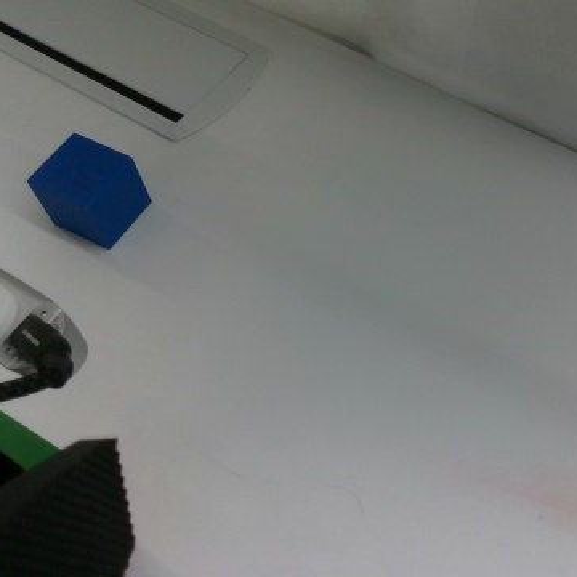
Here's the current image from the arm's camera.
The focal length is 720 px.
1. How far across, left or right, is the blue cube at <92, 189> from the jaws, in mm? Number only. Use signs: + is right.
-217
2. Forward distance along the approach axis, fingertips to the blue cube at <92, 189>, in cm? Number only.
38
